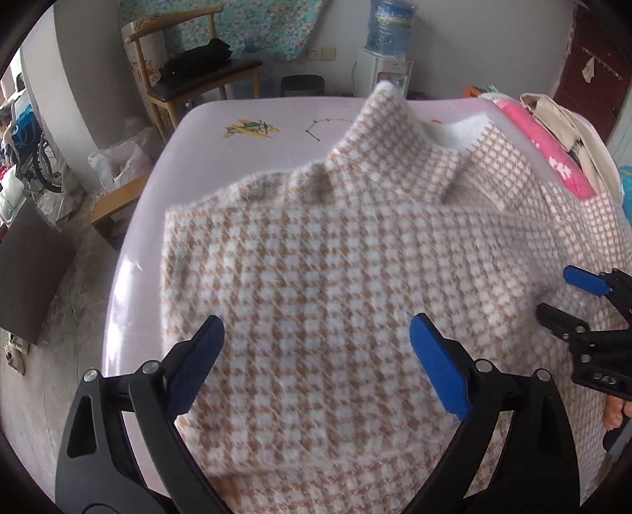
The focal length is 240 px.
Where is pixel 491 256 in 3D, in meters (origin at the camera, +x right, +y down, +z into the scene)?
(0.132, 0.003, 0.150)

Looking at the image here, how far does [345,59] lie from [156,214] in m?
1.53

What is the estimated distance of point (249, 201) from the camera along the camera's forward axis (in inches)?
6.83

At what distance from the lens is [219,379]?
4.61 inches

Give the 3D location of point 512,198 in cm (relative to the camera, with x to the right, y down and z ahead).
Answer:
(21.2, -5.9, 19.8)

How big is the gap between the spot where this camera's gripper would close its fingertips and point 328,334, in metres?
0.01

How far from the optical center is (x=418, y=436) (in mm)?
101

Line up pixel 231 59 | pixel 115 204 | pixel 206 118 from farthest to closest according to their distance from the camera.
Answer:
1. pixel 231 59
2. pixel 115 204
3. pixel 206 118

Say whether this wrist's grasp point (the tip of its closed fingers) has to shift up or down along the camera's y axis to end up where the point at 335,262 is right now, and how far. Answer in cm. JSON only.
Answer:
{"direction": "up", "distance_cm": 2.9}

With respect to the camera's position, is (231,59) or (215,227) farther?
(231,59)

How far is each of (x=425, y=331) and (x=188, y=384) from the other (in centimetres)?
9.7

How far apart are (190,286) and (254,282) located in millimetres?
44

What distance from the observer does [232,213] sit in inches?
6.11

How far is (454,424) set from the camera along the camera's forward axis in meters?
0.10

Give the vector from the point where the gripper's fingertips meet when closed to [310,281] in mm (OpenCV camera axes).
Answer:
(-4, -17, 17)

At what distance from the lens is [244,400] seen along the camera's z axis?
0.11 meters

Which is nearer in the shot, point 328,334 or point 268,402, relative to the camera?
point 268,402

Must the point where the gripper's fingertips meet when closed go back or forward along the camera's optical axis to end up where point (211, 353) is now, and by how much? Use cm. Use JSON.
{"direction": "back", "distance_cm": 3.7}

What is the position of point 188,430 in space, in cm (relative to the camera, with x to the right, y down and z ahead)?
(-7.3, 10.0, 9.5)

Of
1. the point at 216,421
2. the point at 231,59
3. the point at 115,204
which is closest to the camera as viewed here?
the point at 216,421

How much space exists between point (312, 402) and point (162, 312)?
10.8 centimetres

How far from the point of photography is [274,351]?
5.08 inches

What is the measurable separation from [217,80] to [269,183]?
0.75m

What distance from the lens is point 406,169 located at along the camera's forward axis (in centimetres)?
20.1

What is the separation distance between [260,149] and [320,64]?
1.38 m

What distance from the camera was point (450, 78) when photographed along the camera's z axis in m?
1.24
